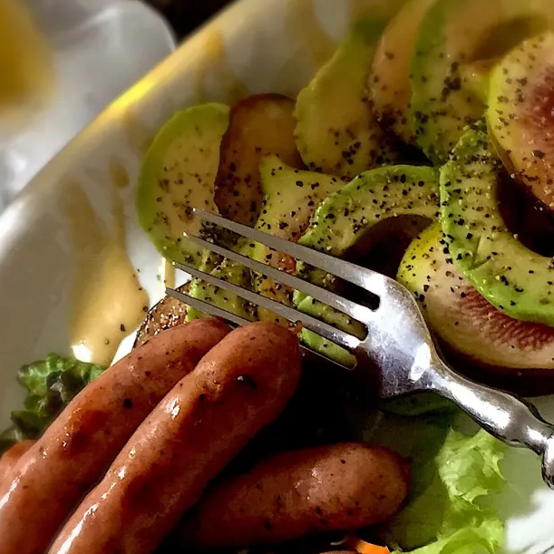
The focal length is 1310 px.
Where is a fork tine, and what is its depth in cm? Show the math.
Location: (302, 254)
Endpoints: (195, 210), (382, 285)
Apparent size = sqrt((382 - 195)**2 + (285 - 210)**2) = 201 px
Real size ~ 4.5 cm
Depth = focal length * real size / apparent size = 1310 * 4.5 / 201 = 29.3 cm
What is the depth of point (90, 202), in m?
0.352
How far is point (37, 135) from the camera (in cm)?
38.9
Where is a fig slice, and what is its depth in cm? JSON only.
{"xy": [491, 327], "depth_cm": 28.2}
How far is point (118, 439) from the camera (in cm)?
29.2
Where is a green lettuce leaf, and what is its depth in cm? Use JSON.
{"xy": [449, 509], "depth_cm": 27.7}
